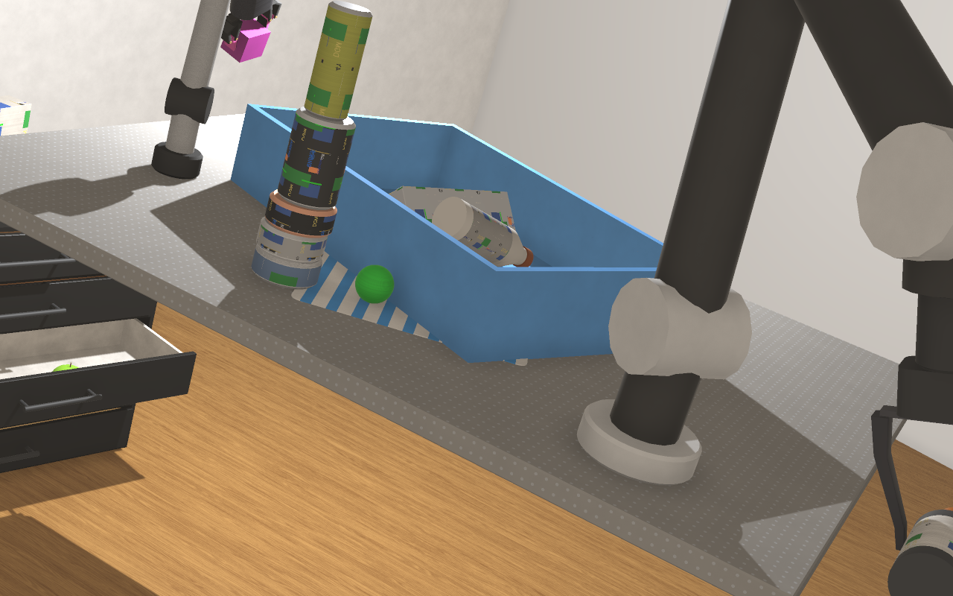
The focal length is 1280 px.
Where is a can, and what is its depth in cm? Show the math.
Pixel: (316, 161)
Endpoints: (304, 207), (325, 120)
Span in pixels = sqrt((325 - 304)**2 + (207 - 120)**2) = 89 px
Real span ~ 11.0 cm
Depth = focal length * real span / span in pixels = 1280 * 11.0 / 89 = 158.2 cm
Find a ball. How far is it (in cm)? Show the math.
Pixel: (374, 284)
Endpoints: (374, 264), (374, 303)
Span in pixels = 303 - 264 = 39 px
Real span ~ 4.8 cm
Depth = focal length * real span / span in pixels = 1280 * 4.8 / 39 = 157.5 cm
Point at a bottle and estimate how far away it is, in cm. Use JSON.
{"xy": [482, 233], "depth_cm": 165.5}
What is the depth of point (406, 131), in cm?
209.0
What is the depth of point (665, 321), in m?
1.302
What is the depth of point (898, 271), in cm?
441.2
